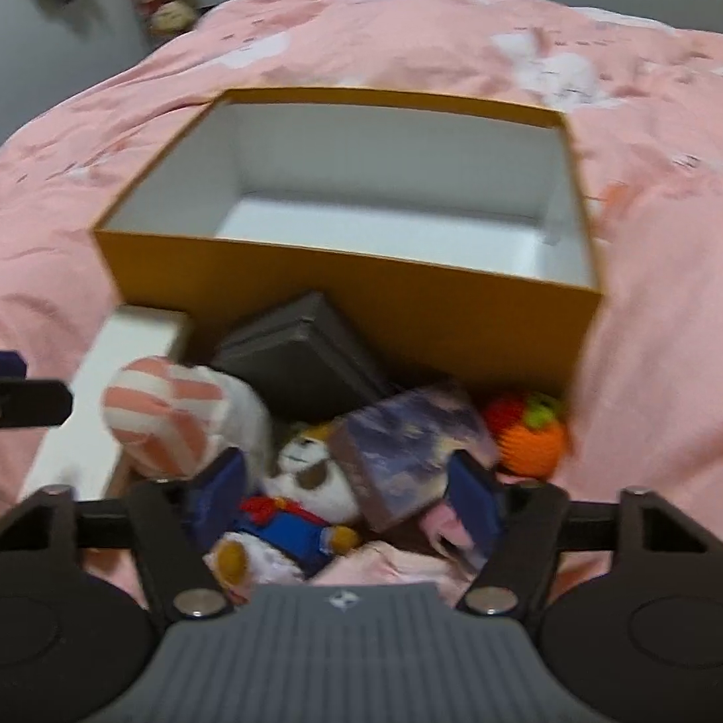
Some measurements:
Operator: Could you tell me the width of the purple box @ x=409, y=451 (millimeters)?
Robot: About 66 mm
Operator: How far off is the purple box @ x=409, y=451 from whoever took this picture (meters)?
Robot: About 0.274 m
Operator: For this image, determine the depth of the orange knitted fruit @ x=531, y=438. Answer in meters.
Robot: About 0.279 m
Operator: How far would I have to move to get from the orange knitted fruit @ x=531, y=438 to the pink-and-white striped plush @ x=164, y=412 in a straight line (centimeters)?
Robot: About 20.9 cm
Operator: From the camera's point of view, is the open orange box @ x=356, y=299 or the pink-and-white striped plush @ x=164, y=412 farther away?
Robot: The open orange box
